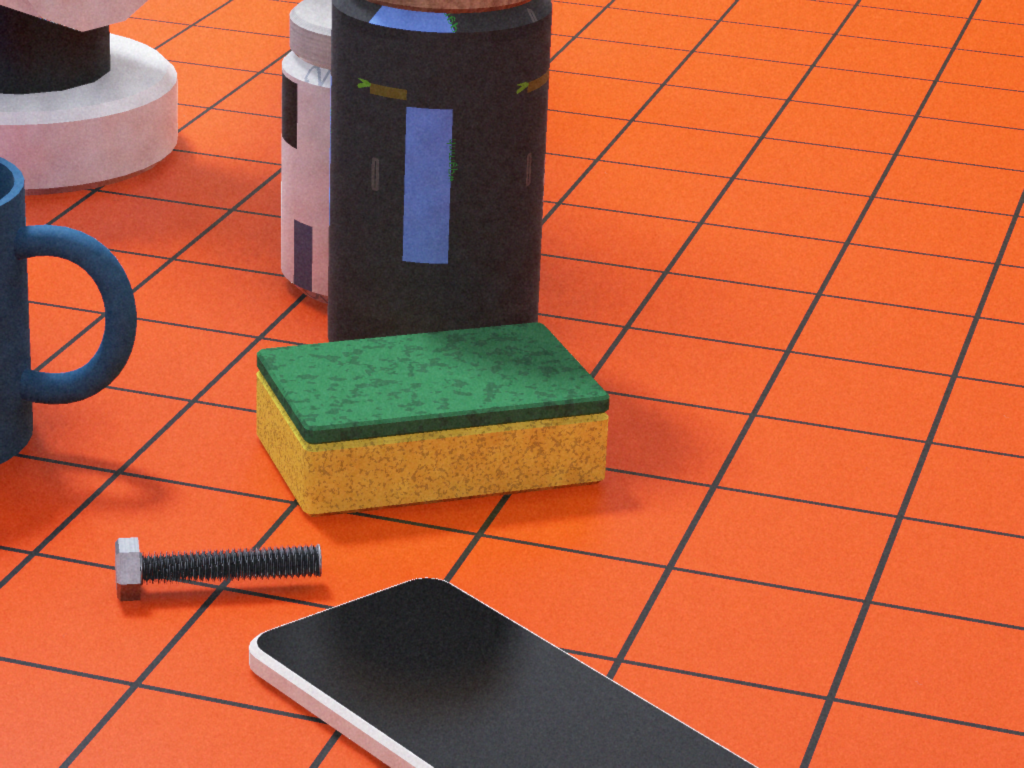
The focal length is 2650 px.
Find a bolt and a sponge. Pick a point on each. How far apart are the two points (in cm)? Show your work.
Bolt: pixel (209, 565), depth ≈ 75.7 cm
Sponge: pixel (429, 418), depth ≈ 80.6 cm
Difference in the image plane ≈ 7.4 cm
Depth difference = 80.6 − 75.7 = 4.9 cm
Distance = √(difference in the image plane² + depth difference²) = √(7.4² + 4.9²) = 8.9 cm
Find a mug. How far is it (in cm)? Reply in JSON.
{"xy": [16, 323], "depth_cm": 82.6}
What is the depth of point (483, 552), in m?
0.791
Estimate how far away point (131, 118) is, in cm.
107.1
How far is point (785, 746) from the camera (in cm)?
69.6
